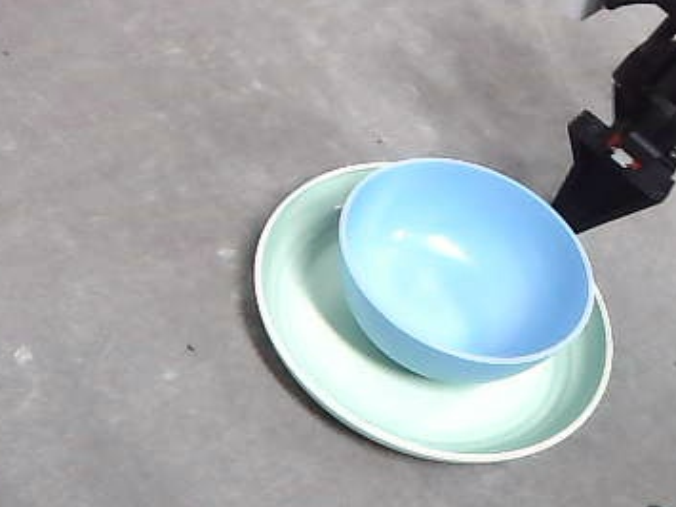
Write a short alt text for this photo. A blue bowl sits on a pale green plate on a grey surface, with a black gripper at the right.
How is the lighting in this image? The lighting is bright, with shiny highlights inside the bowl and washed-out pale areas on the dish beneath it.
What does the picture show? It shows a blue bowl resting in a pale green plate on a mottled grey surface, with part of a black gripper beside it.
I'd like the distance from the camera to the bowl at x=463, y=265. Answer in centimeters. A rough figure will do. 50 centimeters
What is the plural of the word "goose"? The plural of "goose" is "geese".
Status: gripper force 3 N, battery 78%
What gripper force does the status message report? The reported gripper force is 3 N.
